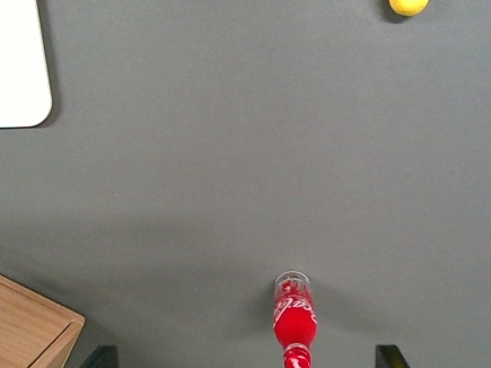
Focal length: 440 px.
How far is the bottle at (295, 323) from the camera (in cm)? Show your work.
True span ≈ 5.1 cm
Edges: (273, 323), (316, 323)
Span in the image = 316 − 273 = 43 px
Depth = focal length × true span / span in the image = 440 × 5.1 / 43 = 52.2 cm
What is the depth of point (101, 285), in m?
0.624
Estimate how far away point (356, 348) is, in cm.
65.2
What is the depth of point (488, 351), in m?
0.654
